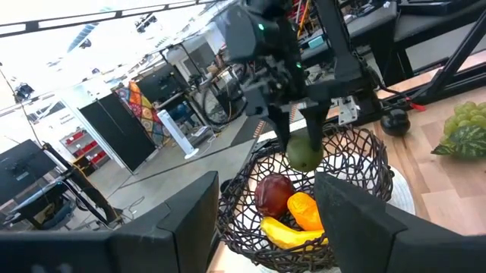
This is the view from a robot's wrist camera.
From the tips of the fingers, how far is it to the dark green fruit @ 304,158?
Options: 2501 mm | 1220 mm | 291 mm | 596 mm
-> 291 mm
